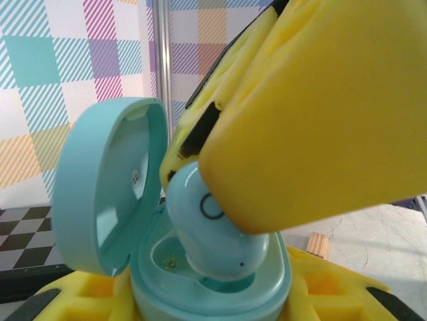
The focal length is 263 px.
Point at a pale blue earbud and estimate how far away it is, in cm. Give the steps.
Pixel: (213, 224)
Opposite edges: (169, 188), (251, 273)
Size in pixels = √((251 - 169)² + (273 - 188)²) = 118 px
True size ≈ 2.4 cm
Distance = focal length × true size / size in pixels = 263 × 2.4 / 118 = 5.3 cm
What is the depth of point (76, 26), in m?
0.565
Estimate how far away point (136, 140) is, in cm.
8.0
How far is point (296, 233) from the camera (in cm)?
50.4
